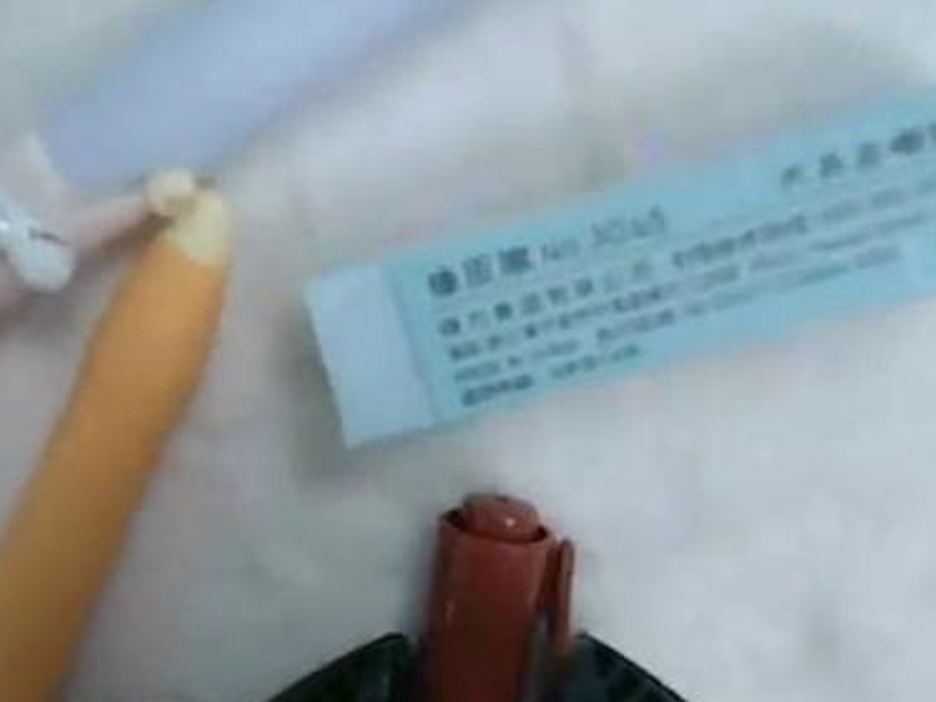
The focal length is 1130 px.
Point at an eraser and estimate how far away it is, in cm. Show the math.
Location: (884, 207)
Opposite edges: (652, 178), (702, 352)
Size in pixels = sqrt((702 - 652)**2 + (352 - 178)**2) = 181 px
Physical size ~ 1.9 cm
Depth = focal length * physical size / size in pixels = 1130 * 1.9 / 181 = 11.9 cm
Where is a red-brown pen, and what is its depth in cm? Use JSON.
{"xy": [499, 587], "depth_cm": 13.1}
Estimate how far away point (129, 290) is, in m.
0.123
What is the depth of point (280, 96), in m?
0.120
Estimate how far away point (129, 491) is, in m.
0.130
